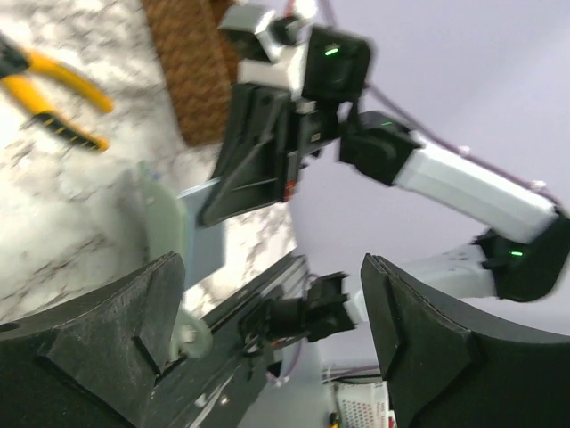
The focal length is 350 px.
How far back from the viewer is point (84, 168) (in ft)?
0.926

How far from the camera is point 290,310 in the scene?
21.55 inches

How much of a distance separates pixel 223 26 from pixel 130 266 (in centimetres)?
21.9

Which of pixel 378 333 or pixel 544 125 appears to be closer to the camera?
pixel 378 333

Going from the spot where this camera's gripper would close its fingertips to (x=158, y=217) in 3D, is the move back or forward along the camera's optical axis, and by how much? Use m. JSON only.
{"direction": "forward", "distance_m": 0.112}

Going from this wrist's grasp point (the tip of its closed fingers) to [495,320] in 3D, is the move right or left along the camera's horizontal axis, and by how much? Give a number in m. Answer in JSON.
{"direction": "right", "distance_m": 0.054}

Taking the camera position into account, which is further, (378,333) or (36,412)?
(378,333)

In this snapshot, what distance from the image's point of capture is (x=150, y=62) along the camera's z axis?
0.397m

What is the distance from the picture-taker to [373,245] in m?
0.829

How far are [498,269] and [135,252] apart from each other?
41.5 centimetres

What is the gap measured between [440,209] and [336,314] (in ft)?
1.363

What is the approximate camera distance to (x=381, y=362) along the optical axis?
12.4cm

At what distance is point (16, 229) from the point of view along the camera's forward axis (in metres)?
0.222

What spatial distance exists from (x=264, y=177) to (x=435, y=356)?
25.0cm

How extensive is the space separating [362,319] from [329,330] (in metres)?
0.051

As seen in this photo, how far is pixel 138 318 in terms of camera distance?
104 mm

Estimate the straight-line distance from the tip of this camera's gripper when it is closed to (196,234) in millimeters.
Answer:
146

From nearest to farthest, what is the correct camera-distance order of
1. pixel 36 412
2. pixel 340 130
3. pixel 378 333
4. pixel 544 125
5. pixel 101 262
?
pixel 36 412, pixel 378 333, pixel 101 262, pixel 340 130, pixel 544 125

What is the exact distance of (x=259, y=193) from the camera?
32.1 centimetres

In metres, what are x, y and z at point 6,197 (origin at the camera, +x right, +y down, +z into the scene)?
(-0.179, -0.013, 0.220)

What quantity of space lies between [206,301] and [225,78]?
264mm

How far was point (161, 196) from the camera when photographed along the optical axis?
25.4 centimetres

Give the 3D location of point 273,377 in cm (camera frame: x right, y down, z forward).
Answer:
(-2.3, 25.7, 56.2)

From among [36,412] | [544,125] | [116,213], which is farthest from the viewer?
[544,125]

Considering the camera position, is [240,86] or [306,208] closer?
[240,86]

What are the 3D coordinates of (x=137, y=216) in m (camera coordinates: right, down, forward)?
(-0.144, -0.002, 0.333)

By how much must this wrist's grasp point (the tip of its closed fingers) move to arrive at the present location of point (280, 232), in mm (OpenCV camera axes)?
(-8, 11, 603)
